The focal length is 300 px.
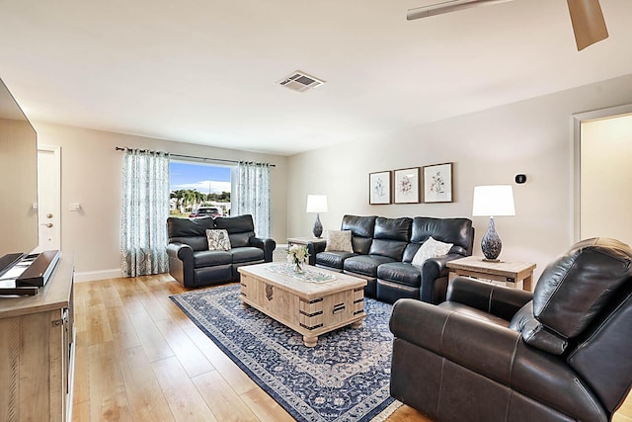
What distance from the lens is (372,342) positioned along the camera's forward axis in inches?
98.0

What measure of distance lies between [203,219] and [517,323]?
4639 millimetres

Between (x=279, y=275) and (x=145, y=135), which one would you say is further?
(x=145, y=135)

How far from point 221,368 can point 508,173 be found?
3561 millimetres

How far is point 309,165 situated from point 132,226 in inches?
133

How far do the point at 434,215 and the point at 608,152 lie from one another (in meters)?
2.12

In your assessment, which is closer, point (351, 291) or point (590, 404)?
point (590, 404)

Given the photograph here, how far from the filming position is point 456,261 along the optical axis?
10.0 ft

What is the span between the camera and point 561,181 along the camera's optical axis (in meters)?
3.05

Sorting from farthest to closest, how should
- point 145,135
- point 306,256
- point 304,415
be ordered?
point 145,135, point 306,256, point 304,415

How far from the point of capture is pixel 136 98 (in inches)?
128

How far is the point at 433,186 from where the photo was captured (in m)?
4.12

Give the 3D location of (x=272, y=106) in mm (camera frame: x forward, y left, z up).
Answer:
(3518, 522, 1244)

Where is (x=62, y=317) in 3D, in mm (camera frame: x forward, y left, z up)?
(1357, 1161, -489)

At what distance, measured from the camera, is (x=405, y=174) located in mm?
4461

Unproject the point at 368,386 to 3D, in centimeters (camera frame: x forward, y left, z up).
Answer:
(189, -34, -112)

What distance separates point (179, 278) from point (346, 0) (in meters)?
3.90

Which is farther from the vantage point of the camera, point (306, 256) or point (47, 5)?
point (306, 256)

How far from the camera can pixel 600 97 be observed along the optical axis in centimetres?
282

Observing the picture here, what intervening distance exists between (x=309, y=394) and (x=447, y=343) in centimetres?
92

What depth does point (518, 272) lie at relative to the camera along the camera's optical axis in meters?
2.58

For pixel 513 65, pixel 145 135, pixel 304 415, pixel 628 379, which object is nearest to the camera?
pixel 628 379

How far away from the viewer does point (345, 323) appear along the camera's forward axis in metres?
2.67
